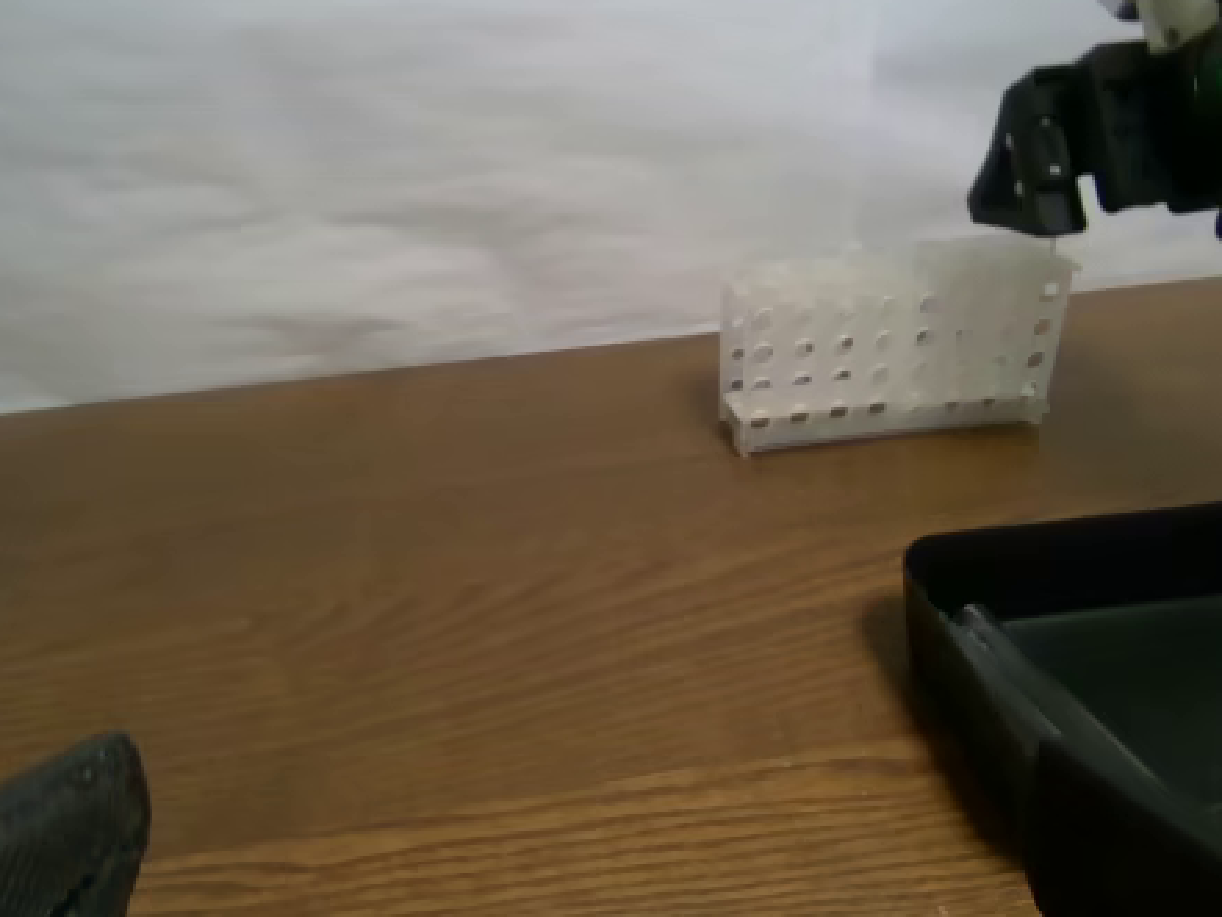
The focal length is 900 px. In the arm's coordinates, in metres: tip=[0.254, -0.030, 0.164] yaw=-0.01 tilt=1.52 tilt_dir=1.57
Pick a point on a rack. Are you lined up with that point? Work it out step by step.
Rack: pixel (893, 355)
Going straight down, the gripper lands: below the picture
Error right in the picture ≈ 0.149 m
Error up in the picture ≈ 0.383 m
Picture right, in the arm's axes = (cos(yaw), sin(yaw)) = (cos(-0.01), sin(-0.01)) = (1.000, -0.010)
Picture up, in the arm's axes = (-sin(yaw), cos(yaw)) = (0.010, 1.000)
Move = error right * picture right + error up * picture up = 0.149 * (1.000, -0.010) + 0.383 * (0.010, 1.000) = (0.153, 0.382) m
Target = tip + move = (0.254, -0.030) + (0.153, 0.382) = (0.407, 0.352) m
Length of the move = sqrt(0.153^2 + 0.382^2) = 0.412 m
Lined up (within 0.02 m)? 0.412 >= 0.02, so no
